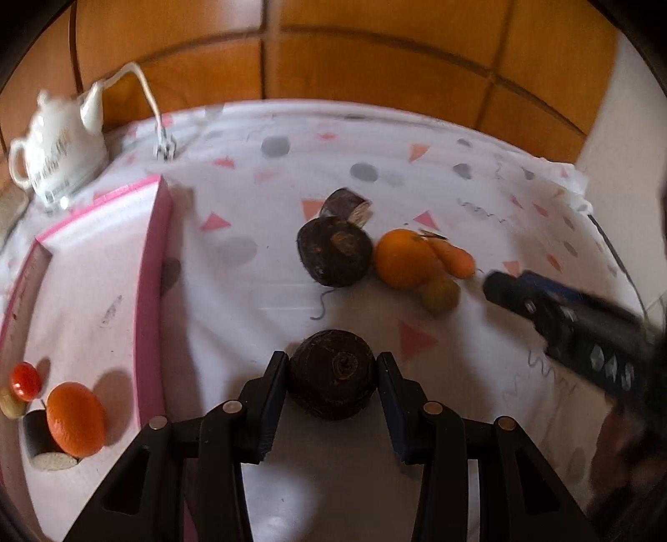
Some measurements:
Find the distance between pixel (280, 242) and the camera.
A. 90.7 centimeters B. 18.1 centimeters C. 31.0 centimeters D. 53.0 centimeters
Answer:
B
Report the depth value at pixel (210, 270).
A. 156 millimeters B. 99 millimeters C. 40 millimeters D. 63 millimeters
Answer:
A
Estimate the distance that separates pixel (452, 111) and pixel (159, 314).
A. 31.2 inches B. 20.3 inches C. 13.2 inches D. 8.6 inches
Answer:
B
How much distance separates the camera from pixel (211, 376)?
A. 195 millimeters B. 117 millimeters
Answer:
B
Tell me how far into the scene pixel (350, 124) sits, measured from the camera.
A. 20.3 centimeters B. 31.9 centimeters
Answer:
B
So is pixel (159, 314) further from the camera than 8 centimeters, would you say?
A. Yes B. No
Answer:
A
